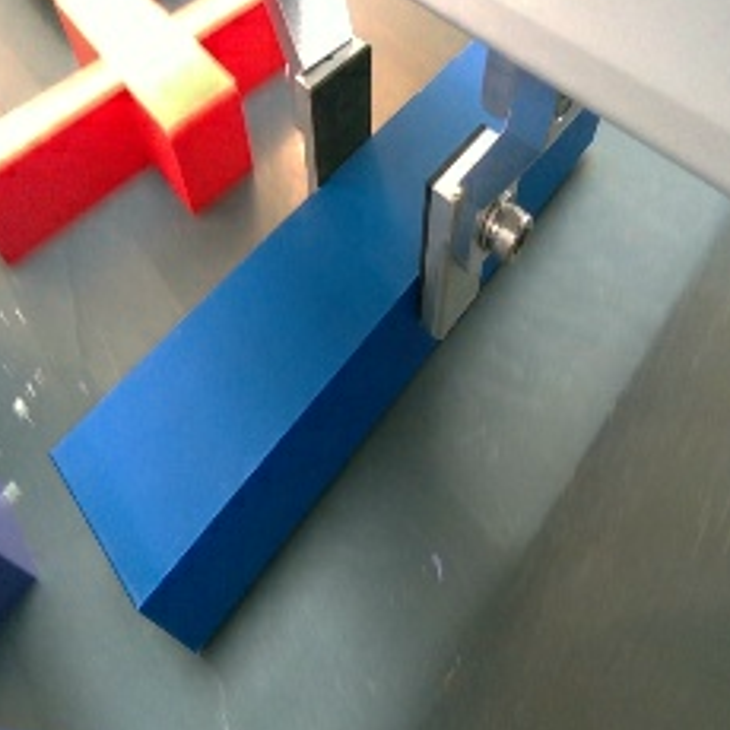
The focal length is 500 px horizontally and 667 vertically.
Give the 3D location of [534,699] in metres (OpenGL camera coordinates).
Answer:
(0.042, -0.063, -0.123)

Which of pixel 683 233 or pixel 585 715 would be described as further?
pixel 683 233

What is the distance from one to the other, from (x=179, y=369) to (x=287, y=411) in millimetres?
30

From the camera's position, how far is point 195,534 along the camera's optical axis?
11.0 centimetres

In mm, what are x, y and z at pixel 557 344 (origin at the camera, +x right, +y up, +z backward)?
(65, 5, -167)

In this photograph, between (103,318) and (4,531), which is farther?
(103,318)

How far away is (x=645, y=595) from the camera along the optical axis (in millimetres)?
131

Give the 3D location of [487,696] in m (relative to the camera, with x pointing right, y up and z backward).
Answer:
(0.031, -0.062, -0.124)

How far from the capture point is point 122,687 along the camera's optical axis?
0.416 feet

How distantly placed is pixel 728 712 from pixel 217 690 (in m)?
0.126

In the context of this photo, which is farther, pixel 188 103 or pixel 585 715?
pixel 188 103

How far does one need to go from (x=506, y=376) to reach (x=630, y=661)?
0.224ft

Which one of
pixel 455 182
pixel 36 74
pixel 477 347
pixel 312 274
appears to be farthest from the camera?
pixel 36 74

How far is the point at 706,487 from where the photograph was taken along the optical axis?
0.465ft

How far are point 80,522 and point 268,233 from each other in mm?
98

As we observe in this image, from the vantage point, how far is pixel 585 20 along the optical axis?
6.3 cm

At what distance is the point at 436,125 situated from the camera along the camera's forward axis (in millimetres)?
161

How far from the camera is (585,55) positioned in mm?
65

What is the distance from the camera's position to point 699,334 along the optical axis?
0.162 m

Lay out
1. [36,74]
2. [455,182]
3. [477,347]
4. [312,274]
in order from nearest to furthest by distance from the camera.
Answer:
[455,182] < [312,274] < [477,347] < [36,74]

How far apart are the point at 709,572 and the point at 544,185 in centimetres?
10.8

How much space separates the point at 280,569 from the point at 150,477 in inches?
1.64

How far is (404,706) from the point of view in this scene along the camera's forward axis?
0.124 metres
